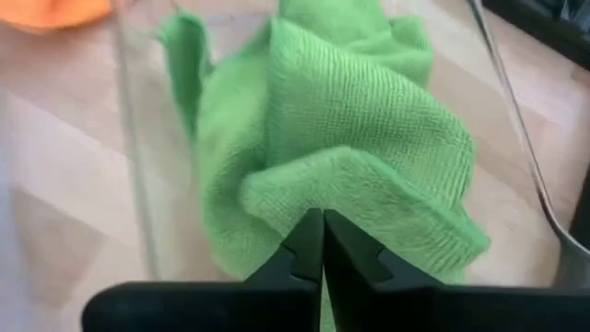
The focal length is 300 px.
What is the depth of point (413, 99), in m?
0.124
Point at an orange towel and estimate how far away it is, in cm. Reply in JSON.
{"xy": [33, 15], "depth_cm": 18.1}
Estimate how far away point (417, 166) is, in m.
0.130
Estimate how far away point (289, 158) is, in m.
0.125
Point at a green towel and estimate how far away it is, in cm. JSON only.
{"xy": [323, 132], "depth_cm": 12.3}
